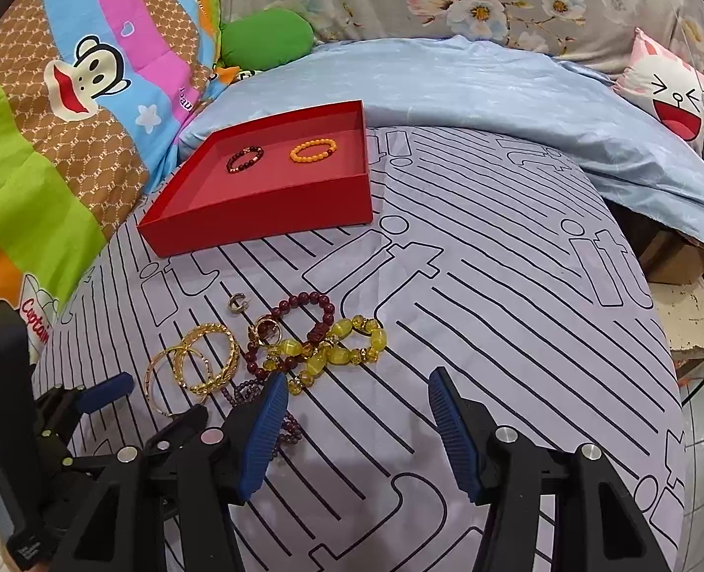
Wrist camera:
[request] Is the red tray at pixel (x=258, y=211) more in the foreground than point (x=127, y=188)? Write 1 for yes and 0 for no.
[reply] 1
